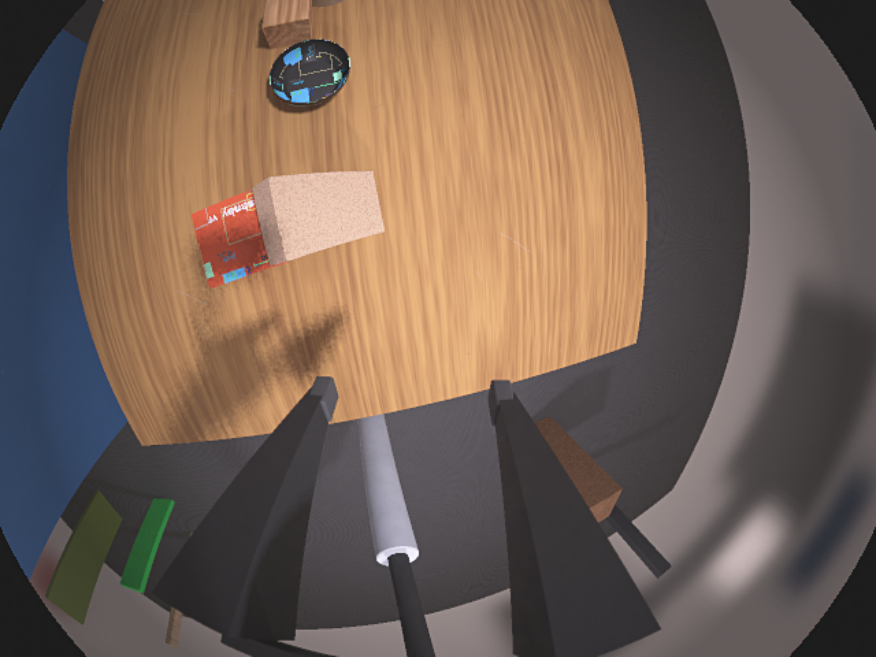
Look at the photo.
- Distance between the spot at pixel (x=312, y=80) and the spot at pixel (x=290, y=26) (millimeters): 73
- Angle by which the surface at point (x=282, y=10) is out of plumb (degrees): 90
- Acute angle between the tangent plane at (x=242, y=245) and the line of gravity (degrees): 90
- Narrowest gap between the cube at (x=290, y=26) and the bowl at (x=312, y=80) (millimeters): 20
